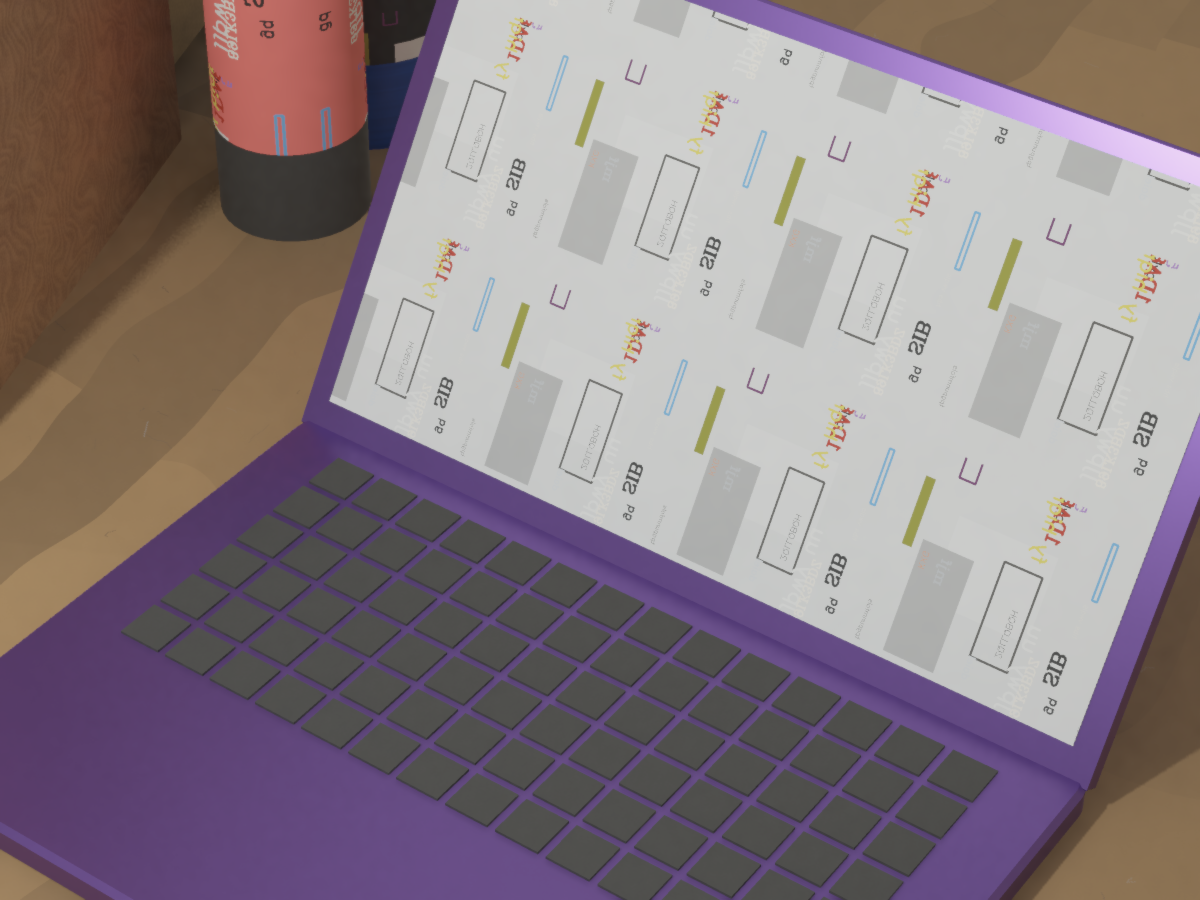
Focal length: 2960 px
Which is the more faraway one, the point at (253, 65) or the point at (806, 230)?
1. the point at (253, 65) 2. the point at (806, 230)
1.
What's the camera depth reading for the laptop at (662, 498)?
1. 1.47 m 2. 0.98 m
2.
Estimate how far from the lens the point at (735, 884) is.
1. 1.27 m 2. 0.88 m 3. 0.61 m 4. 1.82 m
2.
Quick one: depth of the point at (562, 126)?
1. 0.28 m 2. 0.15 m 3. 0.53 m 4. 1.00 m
4.
